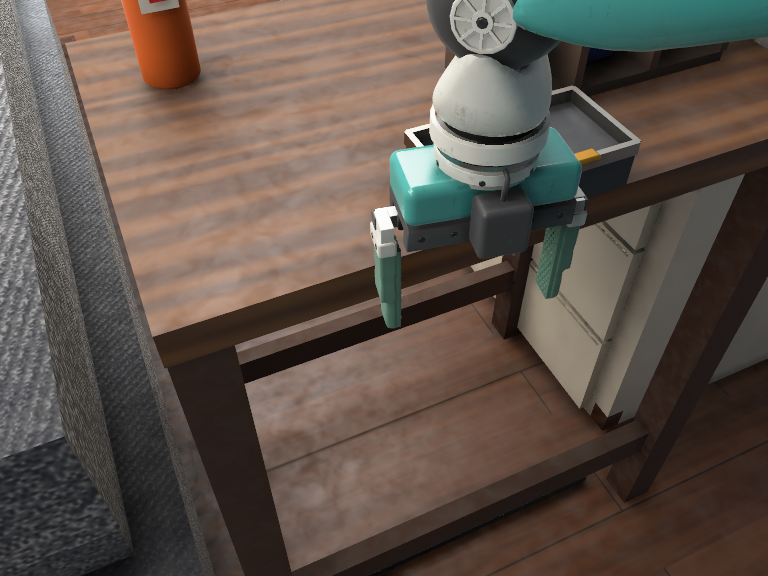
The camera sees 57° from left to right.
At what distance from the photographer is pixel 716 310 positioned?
3.154 ft

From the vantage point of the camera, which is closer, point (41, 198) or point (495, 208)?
point (495, 208)

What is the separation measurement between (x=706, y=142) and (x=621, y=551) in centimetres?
85.8

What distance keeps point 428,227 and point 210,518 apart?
3.270ft

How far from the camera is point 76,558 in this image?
3.041 ft

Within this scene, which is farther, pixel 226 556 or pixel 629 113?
pixel 226 556

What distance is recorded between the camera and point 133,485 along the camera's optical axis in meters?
1.051

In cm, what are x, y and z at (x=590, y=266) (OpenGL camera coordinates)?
(36.8, 3.8, -126.4)

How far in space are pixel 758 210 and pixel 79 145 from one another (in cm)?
142.2

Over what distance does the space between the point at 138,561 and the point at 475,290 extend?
80.7 centimetres

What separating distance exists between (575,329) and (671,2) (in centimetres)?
112.8

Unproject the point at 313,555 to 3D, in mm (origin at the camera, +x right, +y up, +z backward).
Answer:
(-128, -484, -1282)

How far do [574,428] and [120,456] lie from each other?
883 millimetres

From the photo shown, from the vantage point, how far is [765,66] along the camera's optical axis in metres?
0.805

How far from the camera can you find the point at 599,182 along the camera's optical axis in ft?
2.101

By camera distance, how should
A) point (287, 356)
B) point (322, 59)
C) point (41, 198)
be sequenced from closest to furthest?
1. point (322, 59)
2. point (41, 198)
3. point (287, 356)

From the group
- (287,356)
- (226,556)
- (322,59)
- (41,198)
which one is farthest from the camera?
(287,356)

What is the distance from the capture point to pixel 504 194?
410 mm

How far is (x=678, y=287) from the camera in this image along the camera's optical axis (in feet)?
3.849

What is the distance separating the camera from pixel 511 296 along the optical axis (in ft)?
4.990

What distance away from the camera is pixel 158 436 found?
110.9 centimetres

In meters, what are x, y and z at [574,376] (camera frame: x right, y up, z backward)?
(0.387, -0.180, -1.439)

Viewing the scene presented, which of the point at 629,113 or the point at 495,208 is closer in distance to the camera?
the point at 495,208
